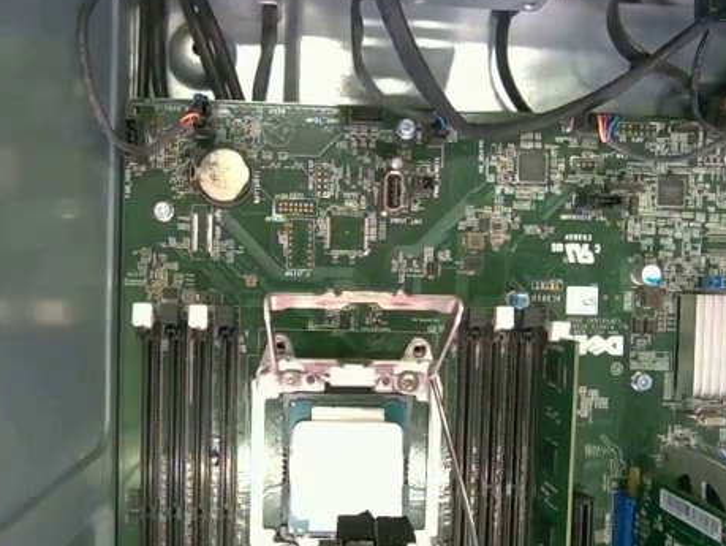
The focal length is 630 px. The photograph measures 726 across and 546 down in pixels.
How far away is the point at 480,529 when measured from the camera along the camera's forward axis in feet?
0.826

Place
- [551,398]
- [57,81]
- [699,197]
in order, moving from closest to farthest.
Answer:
[57,81] → [551,398] → [699,197]

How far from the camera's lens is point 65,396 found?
7.72 inches

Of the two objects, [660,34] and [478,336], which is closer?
[478,336]

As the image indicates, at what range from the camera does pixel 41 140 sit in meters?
0.175

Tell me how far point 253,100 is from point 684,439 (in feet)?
0.744

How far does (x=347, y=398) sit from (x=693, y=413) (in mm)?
144

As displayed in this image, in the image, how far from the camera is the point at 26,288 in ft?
0.549

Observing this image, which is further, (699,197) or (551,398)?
(699,197)

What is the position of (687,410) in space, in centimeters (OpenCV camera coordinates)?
(13.4, 5.7, 26.0)

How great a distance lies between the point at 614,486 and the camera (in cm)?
25.8

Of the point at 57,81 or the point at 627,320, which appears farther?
the point at 627,320

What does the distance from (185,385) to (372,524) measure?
4.57 inches

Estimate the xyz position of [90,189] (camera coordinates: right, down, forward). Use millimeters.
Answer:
(-96, -29, 217)

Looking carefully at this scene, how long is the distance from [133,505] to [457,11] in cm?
24.3

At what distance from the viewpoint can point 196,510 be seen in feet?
0.789

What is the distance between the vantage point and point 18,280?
0.531ft

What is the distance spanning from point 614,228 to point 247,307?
15.2 centimetres

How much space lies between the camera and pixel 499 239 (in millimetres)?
255

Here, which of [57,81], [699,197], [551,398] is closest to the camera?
[57,81]

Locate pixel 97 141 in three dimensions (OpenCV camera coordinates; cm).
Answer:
(-9.5, -4.7, 22.1)

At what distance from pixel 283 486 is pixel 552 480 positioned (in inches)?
4.09

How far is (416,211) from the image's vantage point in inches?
9.97
